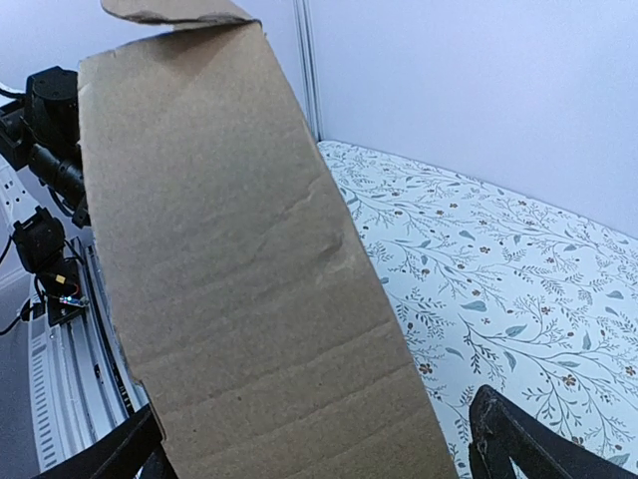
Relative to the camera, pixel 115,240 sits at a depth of 0.07 m.
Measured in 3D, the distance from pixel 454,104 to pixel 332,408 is 0.71 m.
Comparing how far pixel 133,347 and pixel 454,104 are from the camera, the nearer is pixel 133,347.
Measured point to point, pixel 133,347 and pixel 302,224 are 0.05 m apart.
